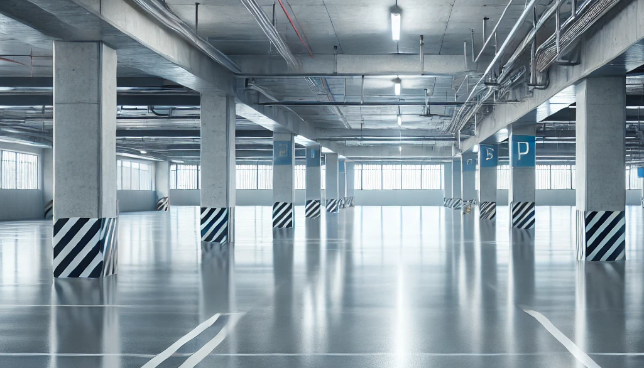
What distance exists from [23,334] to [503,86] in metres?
16.4

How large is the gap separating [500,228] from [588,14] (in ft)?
68.9

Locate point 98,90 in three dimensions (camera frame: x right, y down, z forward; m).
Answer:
(-4.30, -1.81, 15.17)

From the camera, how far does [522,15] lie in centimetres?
1315

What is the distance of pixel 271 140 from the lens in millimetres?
51477

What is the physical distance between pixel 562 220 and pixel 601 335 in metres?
37.1

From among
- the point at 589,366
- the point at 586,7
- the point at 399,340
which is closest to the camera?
the point at 589,366

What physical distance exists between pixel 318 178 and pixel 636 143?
765 inches

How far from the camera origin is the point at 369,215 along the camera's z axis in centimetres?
5238

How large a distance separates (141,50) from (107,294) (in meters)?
5.46

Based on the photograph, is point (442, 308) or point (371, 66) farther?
point (371, 66)

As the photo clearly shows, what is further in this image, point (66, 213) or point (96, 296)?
point (66, 213)

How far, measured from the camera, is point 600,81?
18088 millimetres

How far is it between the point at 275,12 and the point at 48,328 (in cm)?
930

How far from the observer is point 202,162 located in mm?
24626

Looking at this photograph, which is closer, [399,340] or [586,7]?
[399,340]

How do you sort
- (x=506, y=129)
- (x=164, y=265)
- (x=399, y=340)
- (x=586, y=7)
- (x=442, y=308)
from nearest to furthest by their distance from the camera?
1. (x=399, y=340)
2. (x=442, y=308)
3. (x=586, y=7)
4. (x=164, y=265)
5. (x=506, y=129)

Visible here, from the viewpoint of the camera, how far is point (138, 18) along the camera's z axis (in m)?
15.1

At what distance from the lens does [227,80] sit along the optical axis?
23.0m

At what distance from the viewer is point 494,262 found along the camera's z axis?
17.8 meters

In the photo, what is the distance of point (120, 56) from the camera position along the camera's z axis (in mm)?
16471

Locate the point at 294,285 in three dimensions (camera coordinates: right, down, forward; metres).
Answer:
(-0.48, 1.79, 13.74)

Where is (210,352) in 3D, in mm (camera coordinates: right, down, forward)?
(-1160, 1766, 8185)
